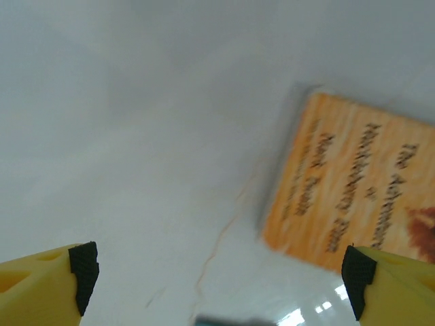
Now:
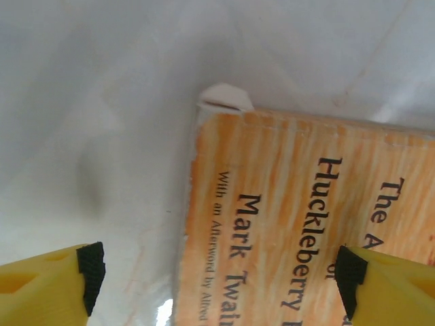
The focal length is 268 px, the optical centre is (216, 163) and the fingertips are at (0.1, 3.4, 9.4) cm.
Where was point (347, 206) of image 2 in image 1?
[383, 153]
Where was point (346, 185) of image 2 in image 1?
[382, 141]
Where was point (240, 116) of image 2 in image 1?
[330, 95]
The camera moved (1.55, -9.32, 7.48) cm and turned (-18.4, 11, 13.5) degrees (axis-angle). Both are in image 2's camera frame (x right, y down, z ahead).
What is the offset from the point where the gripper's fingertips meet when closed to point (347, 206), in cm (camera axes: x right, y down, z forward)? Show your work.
Match in image 1: (383, 153)
Lens distortion: small
Corrected for the turn = (383, 153) rotated by (18.4, -11, -13.5) degrees = (313, 35)
Disparity in y = 35 − 206 = -171 px
Pixels from centre = 35 − 163 = -128 px
Depth = (focal length × move down − pixels from centre × move ahead) / disparity = (268 × (-9.32) − (-128) × 7.48) / (-171) = (-2497.76 − (-957.44)) / (-171) = -1540.32 / (-171) = 9.0 cm
Right of the camera = (x − centre x) × depth / focal length = (347 − 216) × 9.0 / 268 = 4.4 cm
Down from the camera = (y − centre y) × depth / focal length = (206 − 163) × 9.0 / 268 = 1.4 cm
From the fingertips = (right, down, depth) − fingertips = (4.4, 1.4, 9.0) − (0.1, 3.4, 9.4) = (4.3, -2.0, -0.4) cm
Between the fingers? no
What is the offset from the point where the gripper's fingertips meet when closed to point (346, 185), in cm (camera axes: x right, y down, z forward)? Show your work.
Match in image 1: (382, 141)
Lens distortion: small
Corrected for the turn = (382, 141) rotated by (18.4, -11, -13.5) degrees = (311, 22)
Disparity in y = 22 − 185 = -163 px
Pixels from centre = 22 − 163 = -141 px
Depth = (focal length × move down − pixels from centre × move ahead) / disparity = (268 × (-9.32) − (-141) × 7.48) / (-163) = (-2497.76 − (-1054.68)) / (-163) = -1443.08 / (-163) = 8.9 cm
Right of the camera = (x − centre x) × depth / focal length = (346 − 216) × 8.9 / 268 = 4.3 cm
Down from the camera = (y − centre y) × depth / focal length = (185 − 163) × 8.9 / 268 = 0.7 cm
From the fingertips = (right, down, depth) − fingertips = (4.3, 0.7, 8.9) − (0.1, 3.4, 9.4) = (4.2, -2.7, -0.5) cm
Between the fingers? no
